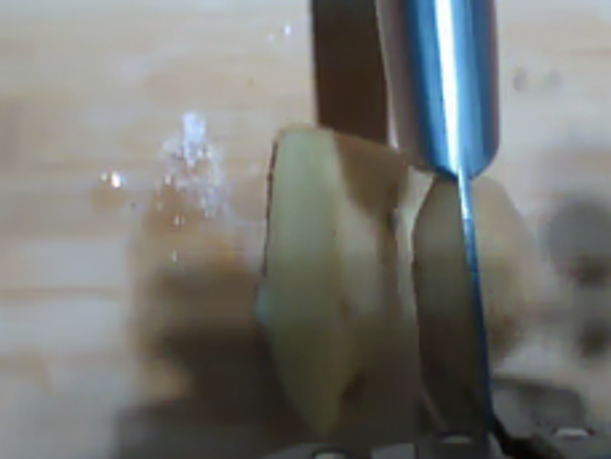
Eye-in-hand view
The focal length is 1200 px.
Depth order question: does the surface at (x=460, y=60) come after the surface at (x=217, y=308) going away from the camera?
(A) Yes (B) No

(B)

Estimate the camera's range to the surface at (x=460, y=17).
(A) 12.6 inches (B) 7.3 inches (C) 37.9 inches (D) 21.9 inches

(B)

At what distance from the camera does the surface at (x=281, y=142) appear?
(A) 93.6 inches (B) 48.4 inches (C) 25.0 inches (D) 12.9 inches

(D)

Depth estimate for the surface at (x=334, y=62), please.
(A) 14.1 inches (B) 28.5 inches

(A)

